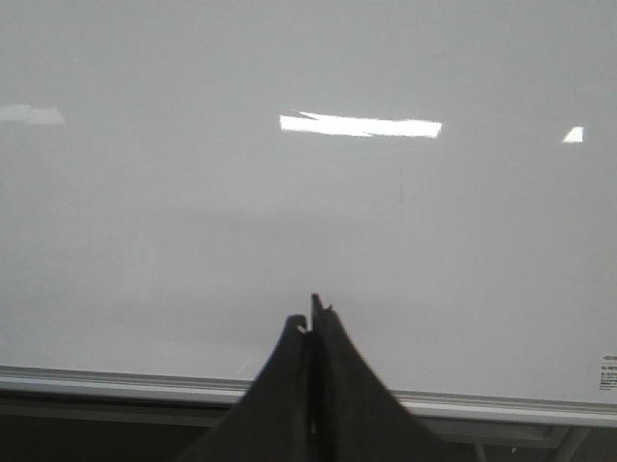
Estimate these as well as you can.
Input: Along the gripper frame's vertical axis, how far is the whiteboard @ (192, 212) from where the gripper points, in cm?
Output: down by 4.7
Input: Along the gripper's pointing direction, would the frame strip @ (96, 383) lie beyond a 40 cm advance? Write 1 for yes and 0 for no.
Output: 0
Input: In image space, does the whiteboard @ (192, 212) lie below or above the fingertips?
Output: above
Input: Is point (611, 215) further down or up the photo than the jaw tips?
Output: up
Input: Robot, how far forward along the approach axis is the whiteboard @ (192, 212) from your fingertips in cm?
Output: 23.2
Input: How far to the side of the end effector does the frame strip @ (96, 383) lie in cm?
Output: left by 16.5
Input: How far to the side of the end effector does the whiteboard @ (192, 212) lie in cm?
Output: left by 8.8
